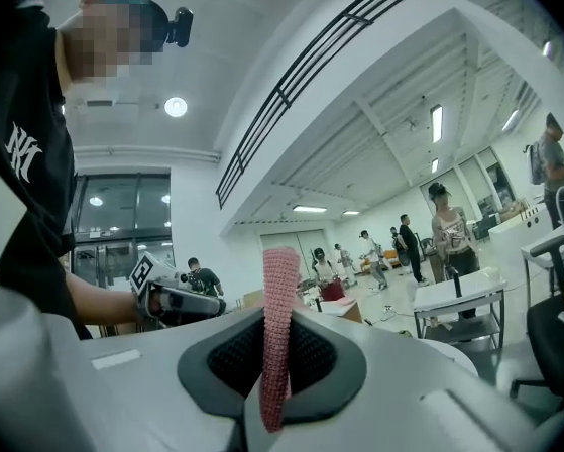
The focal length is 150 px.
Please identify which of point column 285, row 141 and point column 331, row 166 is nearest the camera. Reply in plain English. That would be point column 285, row 141.
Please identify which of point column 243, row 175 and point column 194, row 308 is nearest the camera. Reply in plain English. That would be point column 194, row 308.
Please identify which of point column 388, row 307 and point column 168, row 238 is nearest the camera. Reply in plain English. That would be point column 388, row 307.
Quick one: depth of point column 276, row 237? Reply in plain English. 5.11 m or so.
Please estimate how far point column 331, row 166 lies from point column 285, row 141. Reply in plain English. Around 1.41 m, point to point.
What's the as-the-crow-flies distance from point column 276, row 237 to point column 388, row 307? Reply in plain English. 3.71 m or so.
